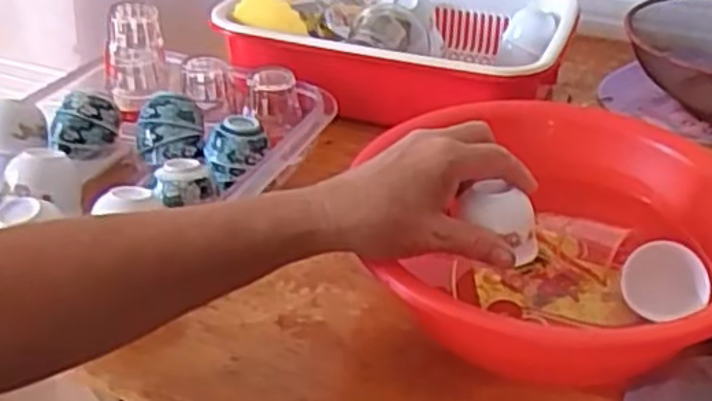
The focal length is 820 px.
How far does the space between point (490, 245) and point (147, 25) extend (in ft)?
1.218

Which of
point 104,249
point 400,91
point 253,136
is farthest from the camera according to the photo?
point 400,91

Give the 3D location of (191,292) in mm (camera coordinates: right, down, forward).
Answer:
(-87, 48, 450)

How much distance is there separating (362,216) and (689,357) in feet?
0.727

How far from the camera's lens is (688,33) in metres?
0.891

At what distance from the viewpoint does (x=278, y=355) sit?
20.63 inches

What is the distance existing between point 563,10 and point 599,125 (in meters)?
0.226

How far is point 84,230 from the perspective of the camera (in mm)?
431

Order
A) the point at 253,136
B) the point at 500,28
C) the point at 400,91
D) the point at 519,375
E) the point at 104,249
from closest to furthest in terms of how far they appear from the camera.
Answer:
the point at 104,249, the point at 519,375, the point at 253,136, the point at 400,91, the point at 500,28

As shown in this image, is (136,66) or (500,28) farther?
(500,28)

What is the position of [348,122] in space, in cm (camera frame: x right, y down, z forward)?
(-0.6, -7.3, 76.2)

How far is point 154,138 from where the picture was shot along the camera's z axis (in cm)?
65.2

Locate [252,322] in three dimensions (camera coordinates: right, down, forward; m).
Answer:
(-0.066, 0.078, 0.547)

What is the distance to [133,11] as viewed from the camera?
686 millimetres

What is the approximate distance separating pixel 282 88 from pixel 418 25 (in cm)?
18.5

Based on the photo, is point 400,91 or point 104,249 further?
point 400,91

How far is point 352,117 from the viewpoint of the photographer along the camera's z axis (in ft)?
2.496

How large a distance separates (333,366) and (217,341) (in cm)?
7.6

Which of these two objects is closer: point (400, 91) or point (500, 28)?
point (400, 91)

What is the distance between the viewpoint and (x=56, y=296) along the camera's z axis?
1.404ft

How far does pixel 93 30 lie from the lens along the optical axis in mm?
1536

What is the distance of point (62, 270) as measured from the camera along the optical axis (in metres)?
0.426

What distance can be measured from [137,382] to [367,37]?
0.359 meters
